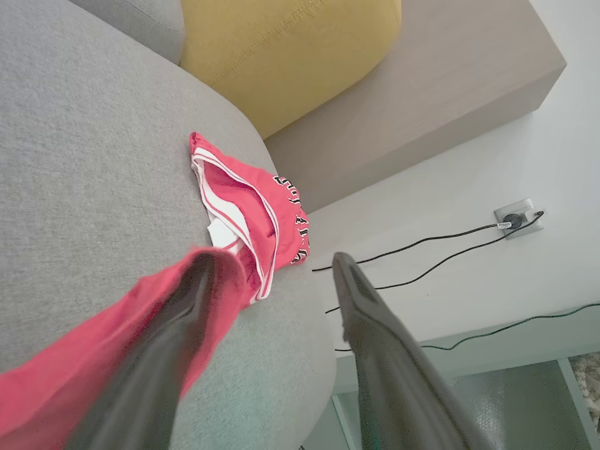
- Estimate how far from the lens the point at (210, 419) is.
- 0.219 m
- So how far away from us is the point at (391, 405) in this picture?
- 0.067 m
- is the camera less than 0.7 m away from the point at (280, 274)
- yes
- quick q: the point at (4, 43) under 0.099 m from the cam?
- no
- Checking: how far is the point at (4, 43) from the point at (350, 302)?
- 0.267 m
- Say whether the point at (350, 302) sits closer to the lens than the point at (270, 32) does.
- yes
